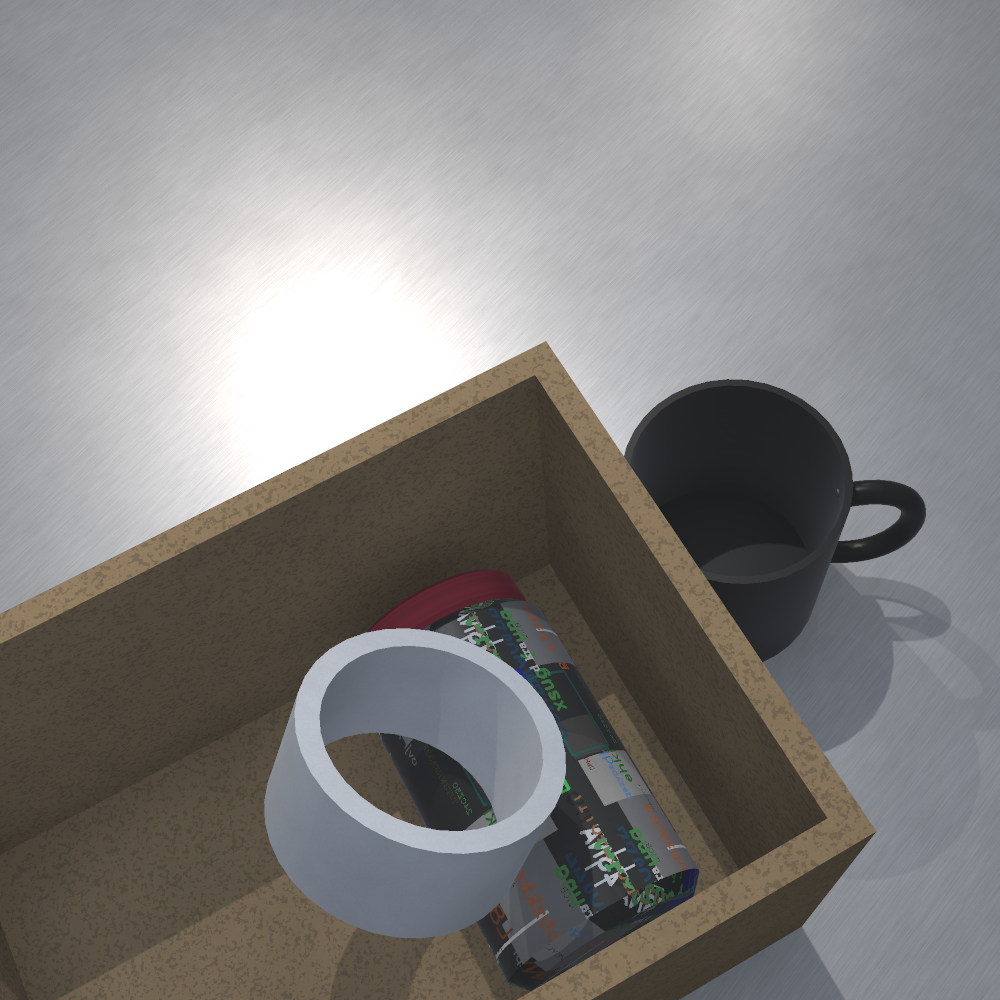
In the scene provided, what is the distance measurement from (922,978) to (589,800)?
16.4 cm

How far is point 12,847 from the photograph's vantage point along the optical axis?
0.598 m

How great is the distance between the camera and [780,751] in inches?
16.94

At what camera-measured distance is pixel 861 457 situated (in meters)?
0.658

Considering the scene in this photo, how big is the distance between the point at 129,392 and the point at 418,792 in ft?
0.913

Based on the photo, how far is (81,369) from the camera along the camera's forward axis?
70.8 cm

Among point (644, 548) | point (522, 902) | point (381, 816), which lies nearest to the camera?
point (381, 816)

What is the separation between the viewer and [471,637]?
21.24 inches

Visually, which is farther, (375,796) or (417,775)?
(375,796)

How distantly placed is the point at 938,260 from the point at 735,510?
17.8 centimetres

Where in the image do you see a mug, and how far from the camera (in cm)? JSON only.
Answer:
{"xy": [761, 499], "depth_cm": 64.6}

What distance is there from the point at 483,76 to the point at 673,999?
0.495m

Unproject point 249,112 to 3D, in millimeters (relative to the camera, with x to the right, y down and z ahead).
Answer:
(-139, -215, 776)

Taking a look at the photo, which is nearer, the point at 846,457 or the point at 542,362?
the point at 542,362

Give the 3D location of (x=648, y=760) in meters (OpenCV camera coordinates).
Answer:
(0.064, 0.112, 0.598)

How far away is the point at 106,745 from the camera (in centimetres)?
56.2

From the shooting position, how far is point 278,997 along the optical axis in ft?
1.853

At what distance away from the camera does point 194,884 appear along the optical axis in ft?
1.926
